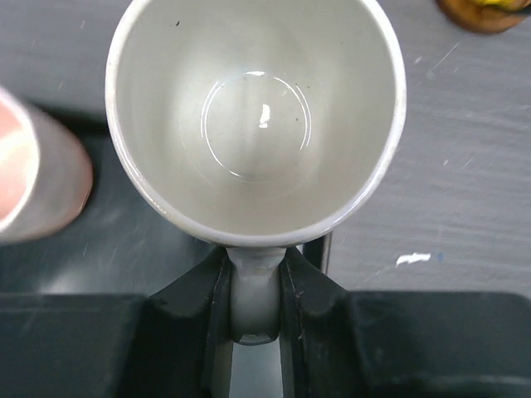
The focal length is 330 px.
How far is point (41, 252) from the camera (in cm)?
24.5
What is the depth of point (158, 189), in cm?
9.3
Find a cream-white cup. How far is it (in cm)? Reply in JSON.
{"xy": [257, 111], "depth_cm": 14.2}
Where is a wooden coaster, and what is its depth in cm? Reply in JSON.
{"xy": [473, 16], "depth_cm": 28.9}
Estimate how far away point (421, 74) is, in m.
0.29
